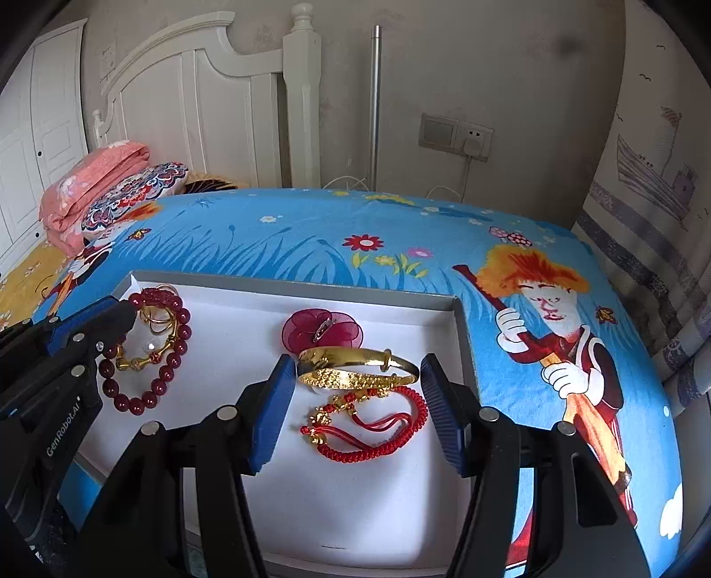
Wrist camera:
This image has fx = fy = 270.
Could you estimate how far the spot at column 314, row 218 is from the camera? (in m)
0.315 metres.
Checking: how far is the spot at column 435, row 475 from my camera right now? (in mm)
118 millimetres.
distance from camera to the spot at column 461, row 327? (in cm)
16.3 centimetres.
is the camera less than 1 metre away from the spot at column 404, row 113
Yes.
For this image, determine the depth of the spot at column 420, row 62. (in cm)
44.3 centimetres.
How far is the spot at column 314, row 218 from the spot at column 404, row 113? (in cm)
43.7 centimetres.
